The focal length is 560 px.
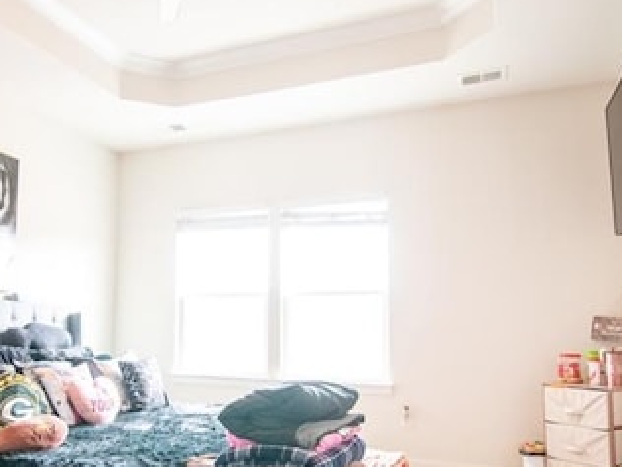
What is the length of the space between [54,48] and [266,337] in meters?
2.73

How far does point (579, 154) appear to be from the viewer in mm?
4248

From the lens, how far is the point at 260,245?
4913 millimetres

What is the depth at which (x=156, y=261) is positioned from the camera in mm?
5109

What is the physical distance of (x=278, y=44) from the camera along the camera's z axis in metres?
4.06

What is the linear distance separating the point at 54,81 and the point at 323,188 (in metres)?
2.22

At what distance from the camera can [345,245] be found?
15.4 ft

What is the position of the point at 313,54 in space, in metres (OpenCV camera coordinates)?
(-0.01, -1.23, 4.06)

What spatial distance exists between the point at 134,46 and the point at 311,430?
3099 millimetres

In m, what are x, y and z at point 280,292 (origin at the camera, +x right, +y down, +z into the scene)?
(-0.28, 0.51, 4.75)

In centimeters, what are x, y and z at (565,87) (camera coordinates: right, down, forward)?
(176, -100, 433)

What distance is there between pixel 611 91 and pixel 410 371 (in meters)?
2.38

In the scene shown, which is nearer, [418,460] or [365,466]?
[365,466]

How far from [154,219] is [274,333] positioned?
1.60m

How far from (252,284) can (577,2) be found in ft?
9.78

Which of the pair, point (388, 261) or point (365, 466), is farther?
point (388, 261)

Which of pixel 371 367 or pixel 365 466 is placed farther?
pixel 371 367

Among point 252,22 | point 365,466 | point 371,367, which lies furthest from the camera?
point 371,367

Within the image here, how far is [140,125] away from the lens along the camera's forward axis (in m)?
4.66

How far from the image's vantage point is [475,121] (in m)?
4.48

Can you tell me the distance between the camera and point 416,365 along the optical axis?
4323 mm

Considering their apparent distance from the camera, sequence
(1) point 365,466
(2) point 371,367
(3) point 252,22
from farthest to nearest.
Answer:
(2) point 371,367 > (3) point 252,22 > (1) point 365,466

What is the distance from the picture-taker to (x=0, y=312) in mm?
3630
